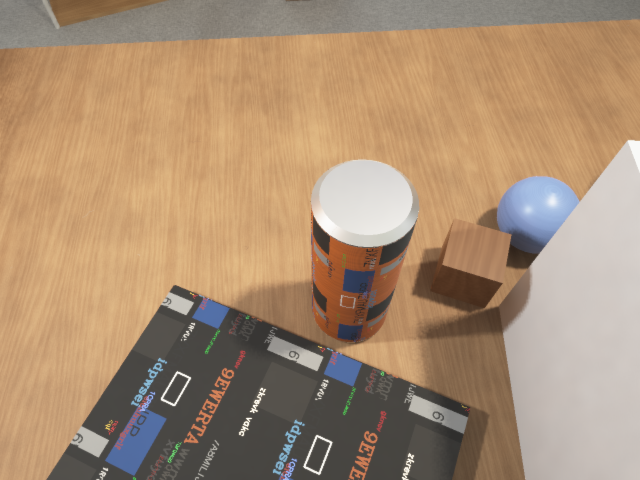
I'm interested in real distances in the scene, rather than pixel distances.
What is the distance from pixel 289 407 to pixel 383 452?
0.061 metres

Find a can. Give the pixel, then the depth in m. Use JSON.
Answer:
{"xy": [358, 245], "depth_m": 0.224}

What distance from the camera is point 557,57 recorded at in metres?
0.498

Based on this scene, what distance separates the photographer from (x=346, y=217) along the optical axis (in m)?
0.228

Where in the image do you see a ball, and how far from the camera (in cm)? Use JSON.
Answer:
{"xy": [535, 211], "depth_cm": 33.3}

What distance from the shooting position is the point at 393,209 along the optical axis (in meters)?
0.230

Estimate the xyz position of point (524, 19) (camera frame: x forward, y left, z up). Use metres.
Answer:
(1.831, -0.770, 0.830)

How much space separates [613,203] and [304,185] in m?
0.241

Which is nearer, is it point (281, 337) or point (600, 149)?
point (281, 337)

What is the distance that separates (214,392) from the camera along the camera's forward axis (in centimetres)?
30.0

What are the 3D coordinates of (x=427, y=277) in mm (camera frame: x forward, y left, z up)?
(362, -80, -28)

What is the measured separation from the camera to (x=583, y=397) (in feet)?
0.758

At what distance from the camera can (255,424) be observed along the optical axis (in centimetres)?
29.0

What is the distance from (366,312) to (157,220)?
194mm

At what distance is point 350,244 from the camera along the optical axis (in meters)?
0.225

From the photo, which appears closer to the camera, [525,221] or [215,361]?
[215,361]

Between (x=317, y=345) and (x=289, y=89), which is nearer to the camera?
(x=317, y=345)

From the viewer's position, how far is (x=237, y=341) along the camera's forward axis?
12.50 inches

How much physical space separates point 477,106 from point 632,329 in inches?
12.17
